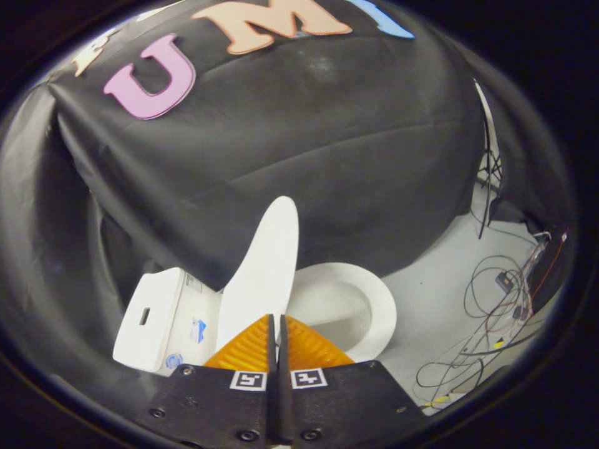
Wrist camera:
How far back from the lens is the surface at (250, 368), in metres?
0.069 metres
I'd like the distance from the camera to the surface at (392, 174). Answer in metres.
0.401 metres
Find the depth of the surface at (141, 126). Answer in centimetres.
25.7 centimetres
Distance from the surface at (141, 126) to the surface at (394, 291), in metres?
0.681 metres
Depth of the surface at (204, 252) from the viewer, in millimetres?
445 millimetres
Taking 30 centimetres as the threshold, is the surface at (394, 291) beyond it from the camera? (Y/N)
Y
